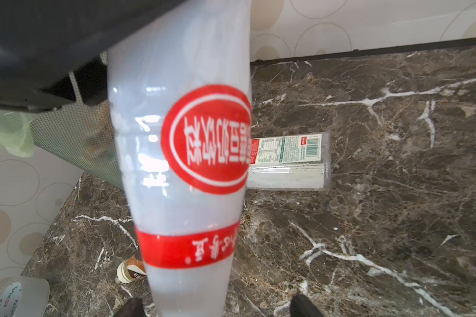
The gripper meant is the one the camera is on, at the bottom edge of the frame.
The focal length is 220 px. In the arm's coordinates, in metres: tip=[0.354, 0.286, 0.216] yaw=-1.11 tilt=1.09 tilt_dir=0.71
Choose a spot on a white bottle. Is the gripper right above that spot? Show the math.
White bottle: pixel (185, 198)
Spot straight below the gripper: (217, 307)
Offset right in the picture: about 0.008 m (measured in the arm's xy plane; from this camera angle, the point appears left of the landing spot)
Offset up in the picture: about 0.026 m
Picture right, in the arm's axes = (cos(yaw), sin(yaw)) = (cos(-1.11), sin(-1.11)) = (0.445, -0.896)
Picture up, in the arm's axes = (-sin(yaw), cos(yaw)) = (0.896, 0.445)
Move = offset right * picture right + offset up * picture up = 0.008 * (0.445, -0.896) + 0.026 * (0.896, 0.445) = (0.027, 0.004) m
New position = tip + move = (0.354, 0.286) + (0.027, 0.004) = (0.381, 0.290) m
Distance to move = sqrt(0.027^2 + 0.004^2) = 0.027 m
Lined up (within 0.02 m)? 0.027 >= 0.02, so no
